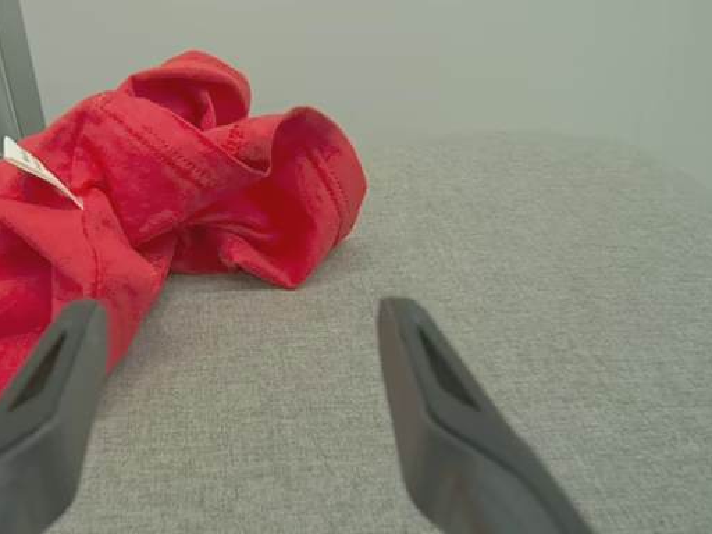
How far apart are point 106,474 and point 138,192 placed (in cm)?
10.8

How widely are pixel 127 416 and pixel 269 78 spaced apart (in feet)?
1.800

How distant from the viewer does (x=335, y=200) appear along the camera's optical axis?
290mm

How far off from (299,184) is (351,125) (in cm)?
50.0

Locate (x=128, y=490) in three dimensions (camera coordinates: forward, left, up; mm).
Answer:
(206, 70, -70)

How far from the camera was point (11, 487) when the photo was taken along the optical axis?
0.069m

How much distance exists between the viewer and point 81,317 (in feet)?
0.313

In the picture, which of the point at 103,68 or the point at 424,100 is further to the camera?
the point at 424,100

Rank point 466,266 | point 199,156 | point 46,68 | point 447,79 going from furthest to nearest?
point 447,79
point 46,68
point 466,266
point 199,156

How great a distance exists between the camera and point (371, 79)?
741 millimetres

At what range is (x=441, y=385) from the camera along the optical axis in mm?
95

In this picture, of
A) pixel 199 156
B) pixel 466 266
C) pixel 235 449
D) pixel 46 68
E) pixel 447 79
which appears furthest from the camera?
pixel 447 79

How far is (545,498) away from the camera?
0.257 feet

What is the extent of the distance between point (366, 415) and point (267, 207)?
0.310 feet

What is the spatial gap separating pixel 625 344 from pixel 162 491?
0.187 meters

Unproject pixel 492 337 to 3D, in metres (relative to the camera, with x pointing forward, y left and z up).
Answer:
(0.286, -0.052, -0.028)

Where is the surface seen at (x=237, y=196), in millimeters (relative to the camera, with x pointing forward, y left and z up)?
(275, 48, 28)

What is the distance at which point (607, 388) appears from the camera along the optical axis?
0.885ft

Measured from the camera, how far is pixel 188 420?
231 millimetres

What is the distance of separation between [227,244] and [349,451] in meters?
0.104

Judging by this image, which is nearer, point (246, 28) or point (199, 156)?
point (199, 156)

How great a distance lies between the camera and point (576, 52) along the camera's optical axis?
0.772 m

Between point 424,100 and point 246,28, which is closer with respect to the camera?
point 246,28
